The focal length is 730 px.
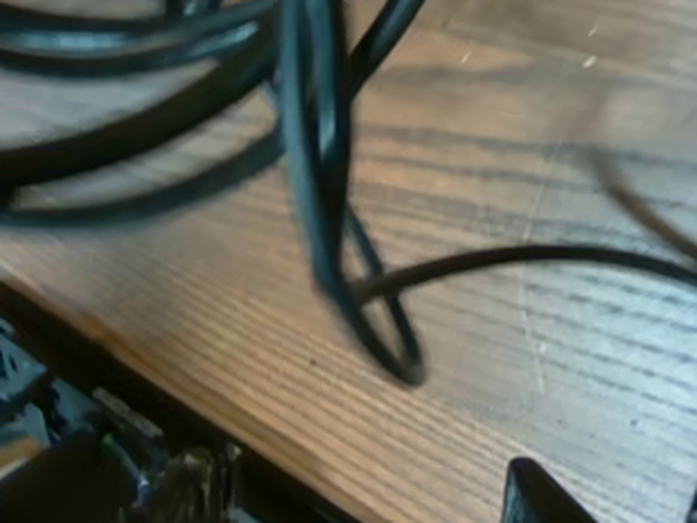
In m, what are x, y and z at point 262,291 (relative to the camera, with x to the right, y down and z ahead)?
(-0.032, 0.011, 0.280)

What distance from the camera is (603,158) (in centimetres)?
17.3

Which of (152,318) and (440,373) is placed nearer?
(440,373)

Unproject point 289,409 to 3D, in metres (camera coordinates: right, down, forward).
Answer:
(-0.024, 0.060, 0.302)

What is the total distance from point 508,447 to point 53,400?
242mm

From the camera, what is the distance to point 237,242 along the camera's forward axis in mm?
277

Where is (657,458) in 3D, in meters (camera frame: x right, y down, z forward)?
(0.085, 0.054, 0.201)

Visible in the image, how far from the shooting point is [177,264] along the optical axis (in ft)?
1.01

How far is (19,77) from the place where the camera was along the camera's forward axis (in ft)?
1.07

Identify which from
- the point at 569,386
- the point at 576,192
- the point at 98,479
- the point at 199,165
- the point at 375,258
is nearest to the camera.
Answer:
the point at 576,192

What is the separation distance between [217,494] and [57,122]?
276 millimetres

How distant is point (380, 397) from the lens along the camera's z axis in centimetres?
26.4

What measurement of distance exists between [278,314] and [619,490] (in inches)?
5.22

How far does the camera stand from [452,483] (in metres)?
0.26

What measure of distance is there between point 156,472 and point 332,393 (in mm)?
103

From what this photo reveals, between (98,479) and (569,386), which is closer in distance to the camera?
(569,386)

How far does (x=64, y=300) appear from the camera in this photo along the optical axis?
0.39m

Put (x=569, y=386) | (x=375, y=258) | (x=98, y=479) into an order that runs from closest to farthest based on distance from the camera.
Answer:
(x=569, y=386) < (x=375, y=258) < (x=98, y=479)

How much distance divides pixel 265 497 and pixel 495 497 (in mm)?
111

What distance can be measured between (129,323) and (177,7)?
16.8 cm

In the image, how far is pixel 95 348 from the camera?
0.39 metres

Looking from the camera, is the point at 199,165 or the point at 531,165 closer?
the point at 531,165

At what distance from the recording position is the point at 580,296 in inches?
7.63
